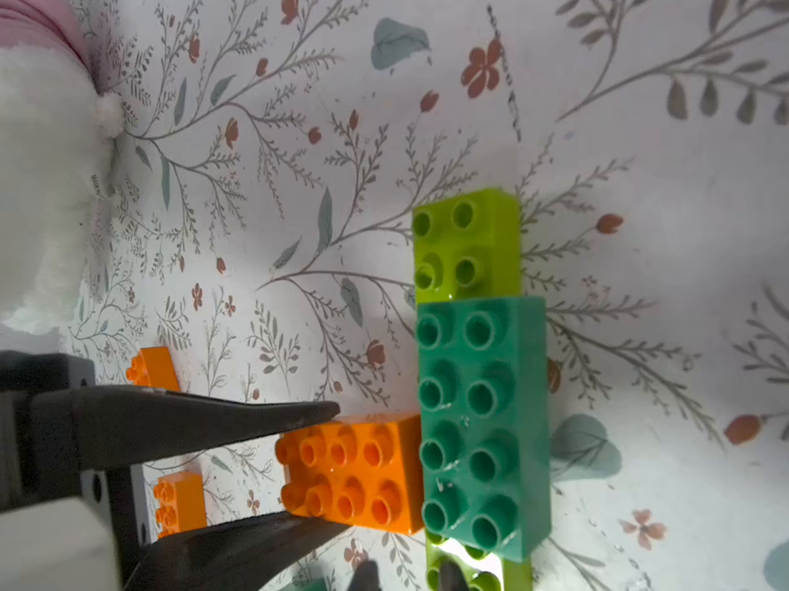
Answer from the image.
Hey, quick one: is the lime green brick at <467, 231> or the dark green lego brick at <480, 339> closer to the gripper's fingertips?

the dark green lego brick

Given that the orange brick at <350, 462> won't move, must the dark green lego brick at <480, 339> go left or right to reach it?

left

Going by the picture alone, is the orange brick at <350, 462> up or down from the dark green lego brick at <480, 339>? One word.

down

